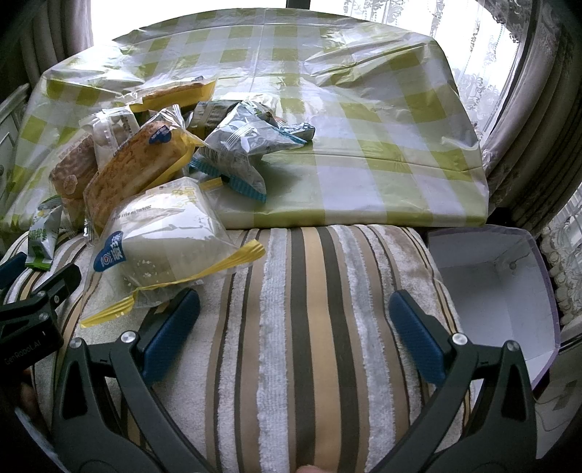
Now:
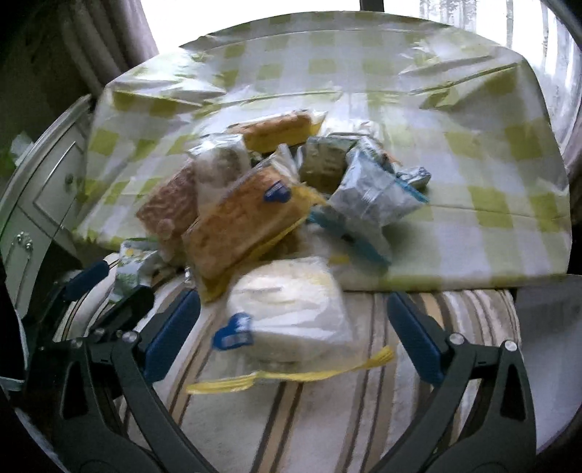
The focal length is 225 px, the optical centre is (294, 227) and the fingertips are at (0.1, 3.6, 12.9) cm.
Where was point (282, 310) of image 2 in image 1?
[149, 222]
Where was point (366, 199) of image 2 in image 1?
[236, 135]
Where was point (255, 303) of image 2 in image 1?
[127, 223]
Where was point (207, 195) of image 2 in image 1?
[105, 154]
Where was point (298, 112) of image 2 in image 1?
[195, 81]
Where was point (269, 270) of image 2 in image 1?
[143, 196]
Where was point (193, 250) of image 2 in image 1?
[90, 202]
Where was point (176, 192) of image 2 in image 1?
[83, 152]
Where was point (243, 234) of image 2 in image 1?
[130, 177]
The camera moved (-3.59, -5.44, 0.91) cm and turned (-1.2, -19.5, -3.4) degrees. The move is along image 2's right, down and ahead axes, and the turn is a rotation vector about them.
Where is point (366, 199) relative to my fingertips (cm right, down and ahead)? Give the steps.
Match in image 1: (236, 135)
Lens distortion: too large to triangulate
Estimated depth ≈ 15.4 cm
Right of the camera ≈ 5.2 cm
Down from the camera ≈ -2.0 cm
Offset = (right, down, depth) - fingertips = (5.2, -2.0, 15.4) - (0.1, 3.6, 12.9) = (5.1, -5.6, 2.5) cm
If I closed now, would that point be between the fingertips? no
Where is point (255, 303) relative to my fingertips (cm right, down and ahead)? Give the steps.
Match in image 1: (127, 223)
Lens distortion: too large to triangulate
Estimated depth ≈ 12.1 cm
Right of the camera ≈ -2.2 cm
Down from the camera ≈ 4.4 cm
Offset = (right, down, depth) - fingertips = (-2.2, 4.4, 12.1) - (0.1, 3.6, 12.9) = (-2.3, 0.8, -0.8) cm
If I closed now, would that point be between the fingertips? maybe
